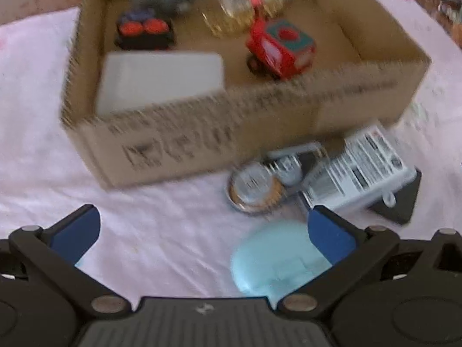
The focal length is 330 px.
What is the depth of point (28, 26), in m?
0.347
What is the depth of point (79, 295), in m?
0.064
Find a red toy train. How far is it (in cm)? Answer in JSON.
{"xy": [280, 50], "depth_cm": 22.2}
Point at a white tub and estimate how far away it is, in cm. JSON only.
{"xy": [160, 78], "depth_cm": 21.3}
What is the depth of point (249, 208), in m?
0.205
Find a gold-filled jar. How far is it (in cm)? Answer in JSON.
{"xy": [247, 4], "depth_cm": 27.8}
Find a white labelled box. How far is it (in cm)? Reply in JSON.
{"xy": [356, 172], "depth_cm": 20.4}
